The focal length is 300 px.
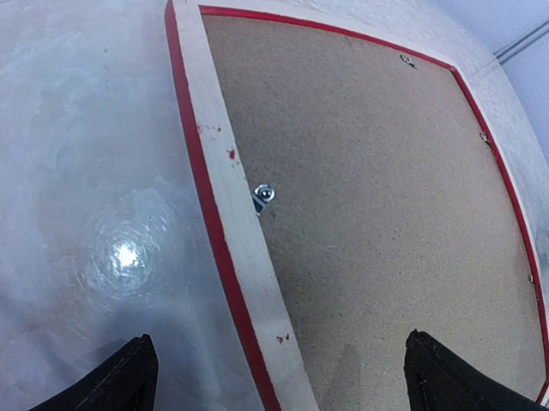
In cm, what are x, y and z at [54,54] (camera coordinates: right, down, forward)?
(-11.7, -8.1, 11.6)

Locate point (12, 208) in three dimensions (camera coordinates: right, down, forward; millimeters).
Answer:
(-107, 1, 91)

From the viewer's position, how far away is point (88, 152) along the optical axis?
0.114m

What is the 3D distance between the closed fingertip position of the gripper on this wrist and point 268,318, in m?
0.018

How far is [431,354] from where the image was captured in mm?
75

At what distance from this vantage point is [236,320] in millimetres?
117

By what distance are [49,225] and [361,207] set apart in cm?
14.7

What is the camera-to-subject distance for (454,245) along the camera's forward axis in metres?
0.186

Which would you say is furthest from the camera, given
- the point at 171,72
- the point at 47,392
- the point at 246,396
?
the point at 171,72

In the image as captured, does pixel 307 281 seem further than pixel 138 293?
Yes

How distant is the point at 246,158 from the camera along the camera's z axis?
0.440ft

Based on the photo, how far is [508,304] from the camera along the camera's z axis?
0.205 metres

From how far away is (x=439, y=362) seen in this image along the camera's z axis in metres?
0.069

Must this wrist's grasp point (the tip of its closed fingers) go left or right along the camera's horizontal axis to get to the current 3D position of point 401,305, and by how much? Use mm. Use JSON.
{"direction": "right", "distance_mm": 66}

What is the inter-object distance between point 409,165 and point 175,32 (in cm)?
16.4

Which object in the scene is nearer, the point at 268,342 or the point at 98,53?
the point at 268,342

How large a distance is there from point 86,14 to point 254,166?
0.143 m

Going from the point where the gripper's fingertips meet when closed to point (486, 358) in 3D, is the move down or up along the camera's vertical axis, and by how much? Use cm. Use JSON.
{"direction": "down", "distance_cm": 6.5}

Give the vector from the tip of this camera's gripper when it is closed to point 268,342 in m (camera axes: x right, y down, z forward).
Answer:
(-0.004, 0.001, 0.013)

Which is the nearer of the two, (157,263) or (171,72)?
(157,263)

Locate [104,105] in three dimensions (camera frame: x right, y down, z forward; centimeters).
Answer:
(-8.1, -4.8, 12.2)

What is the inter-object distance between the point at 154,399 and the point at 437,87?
325 millimetres

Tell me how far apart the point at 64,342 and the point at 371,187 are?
0.165m

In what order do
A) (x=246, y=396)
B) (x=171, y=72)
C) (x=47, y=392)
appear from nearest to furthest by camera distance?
(x=47, y=392), (x=246, y=396), (x=171, y=72)

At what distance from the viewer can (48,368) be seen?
0.080 meters

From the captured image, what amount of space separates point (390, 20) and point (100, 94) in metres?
0.325

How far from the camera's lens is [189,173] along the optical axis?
13.1 cm
